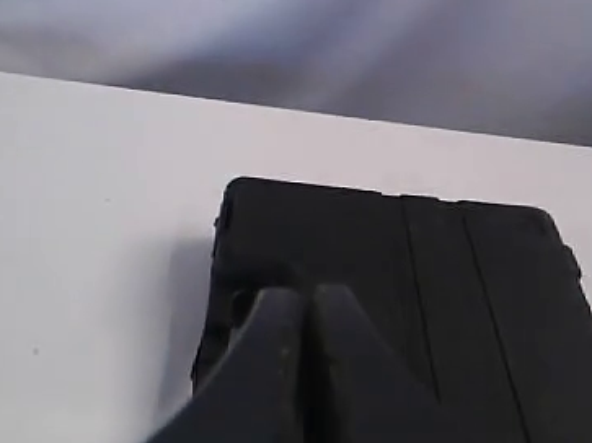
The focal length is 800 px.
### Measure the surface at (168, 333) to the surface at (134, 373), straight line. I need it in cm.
3.5 centimeters

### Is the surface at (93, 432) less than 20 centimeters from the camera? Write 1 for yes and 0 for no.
0

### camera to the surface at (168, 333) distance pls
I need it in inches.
18.8 inches

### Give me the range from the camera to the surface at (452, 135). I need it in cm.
68.3 centimeters

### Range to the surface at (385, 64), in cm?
85.5 centimeters

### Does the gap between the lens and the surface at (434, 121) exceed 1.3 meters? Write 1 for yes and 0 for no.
0

